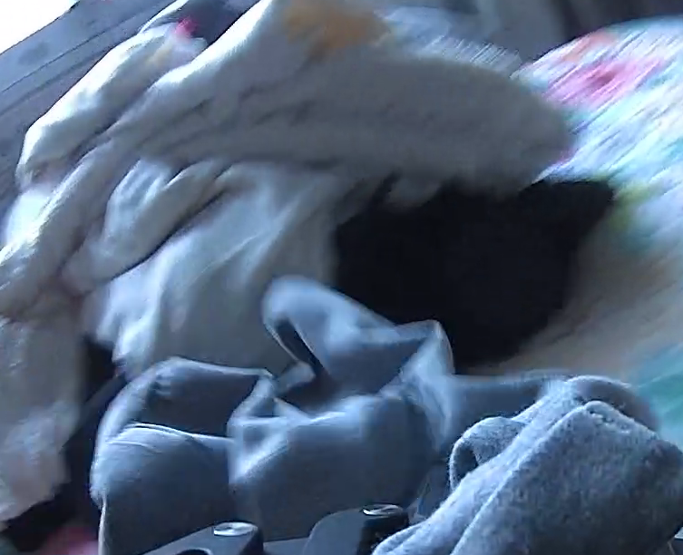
Compare the point at (598,0) with the point at (342,155): which one is closer to the camera? Reply in plain English.
the point at (342,155)
Measure the straight-line distance from the point at (391,145) to the point at (342,155). Use inches. Reply in plain English.
About 1.5 inches.
The point at (671,302) closer than the point at (157,159)? Reply YES or NO.
YES
The point at (671,302) is how far from the point at (157,159)? Use inches. Reply in plain English.
Roughly 15.3 inches in a straight line.
How far off is the point at (391,145) from whoever took this picture? Use inches. Reply in plain English.
20.0 inches from the camera.
So how far away from us is the point at (200,68) in this picture? Use inches. Reply in plain English.
19.9 inches.
Is the separation between the point at (448,279) and the camera under 30 inches? Reply YES or NO.
YES
How much is the distance from the point at (200,68) to the point at (448,279)? Use inches. Reply in plain English.
Looks like 9.8 inches.
